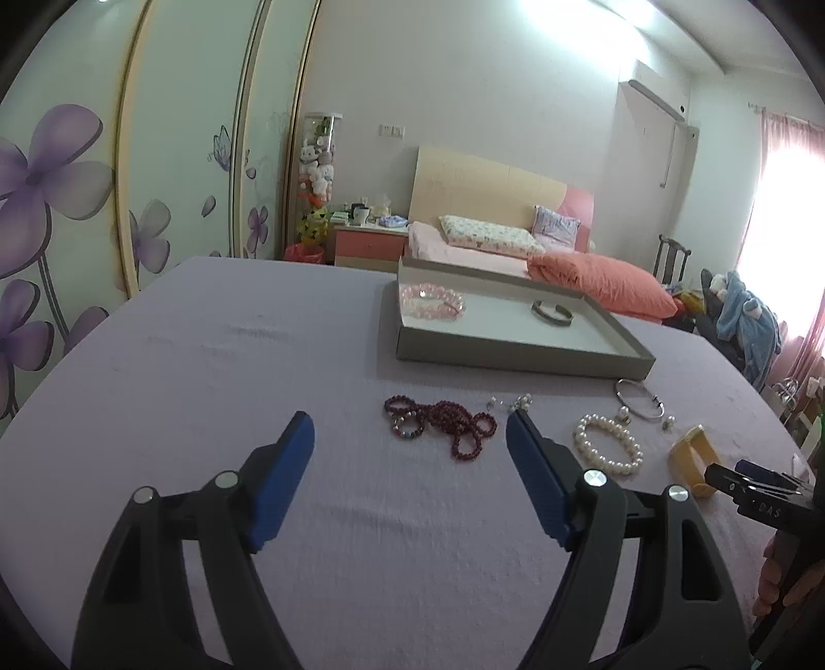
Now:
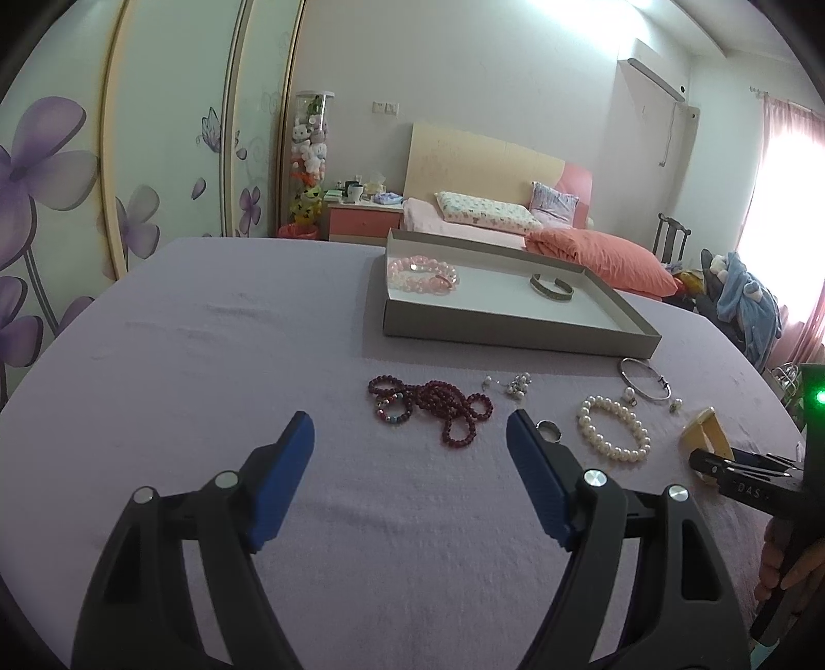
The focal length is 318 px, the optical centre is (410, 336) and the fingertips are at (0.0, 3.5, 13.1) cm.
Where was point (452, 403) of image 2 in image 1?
[460, 421]
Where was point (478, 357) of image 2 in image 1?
[483, 379]
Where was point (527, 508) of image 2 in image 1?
[529, 512]
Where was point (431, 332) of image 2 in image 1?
[440, 356]
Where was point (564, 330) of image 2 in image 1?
[563, 354]
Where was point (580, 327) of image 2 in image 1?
[579, 351]
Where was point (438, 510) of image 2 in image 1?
[448, 514]
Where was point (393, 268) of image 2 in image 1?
[404, 295]
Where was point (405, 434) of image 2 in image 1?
[417, 448]
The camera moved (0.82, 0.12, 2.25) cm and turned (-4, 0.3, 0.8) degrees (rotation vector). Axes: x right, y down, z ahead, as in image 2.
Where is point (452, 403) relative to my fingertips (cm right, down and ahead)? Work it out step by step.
In image 1: (460, 421)
Lens distortion: small
Without the rotation = (460, 421) rotated by (4, -0.3, -0.8) degrees = (459, 397)
Parallax in x = 459 - 452 = 7 px, too small to triangulate
Estimated depth: about 21.4 cm
Right of the camera = (x - centre x) * depth / focal length = (452 - 410) * 21.4 / 318 = 2.8 cm
Down from the camera = (y - centre y) * depth / focal length = (403 - 336) * 21.4 / 318 = 4.5 cm
Offset = (right, down, depth) - fingertips = (2.8, 4.5, 21.4) - (0.0, 3.5, 13.1) = (2.8, 1.0, 8.3) cm
If I closed now, would that point be between the fingertips? no
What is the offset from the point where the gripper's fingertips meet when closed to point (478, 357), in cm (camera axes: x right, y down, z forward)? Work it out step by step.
In image 1: (483, 379)
Lens distortion: small
Without the rotation = (483, 379) rotated by (4, -0.3, -0.8) degrees = (481, 356)
Parallax in x = 481 - 478 = 3 px, too small to triangulate
Estimated depth: about 26.8 cm
Right of the camera = (x - centre x) * depth / focal length = (478 - 410) * 26.8 / 318 = 5.7 cm
Down from the camera = (y - centre y) * depth / focal length = (357 - 336) * 26.8 / 318 = 1.8 cm
Offset = (right, down, depth) - fingertips = (5.7, 1.8, 26.8) - (0.0, 3.5, 13.1) = (5.7, -1.7, 13.7) cm
If I closed now, would that point be between the fingertips? no
